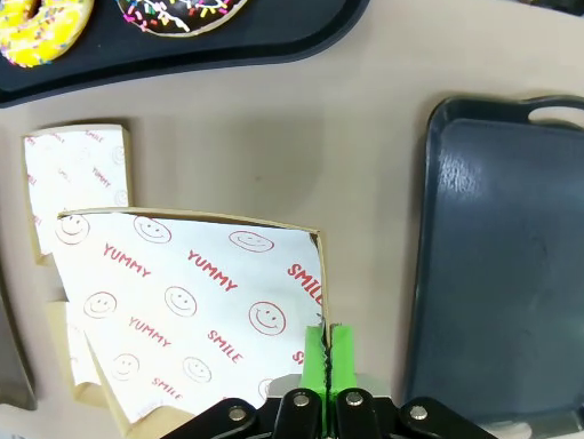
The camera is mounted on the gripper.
Along the viewing direction, how far away is point (444, 140) in cm?
34.9
please estimate depth for point (136, 78)
In cm, please.
35.0
Looking at this photo, what's the depth of point (138, 432) in cm?
18.6
Would you say point (352, 62) sits under 60 cm away from the camera?
Yes.
What's the as-the-crow-flies distance from point (271, 366) to point (183, 380) in cm?
3.9
Check which of point (31, 242) and point (183, 380) is farther from the camera.
point (31, 242)
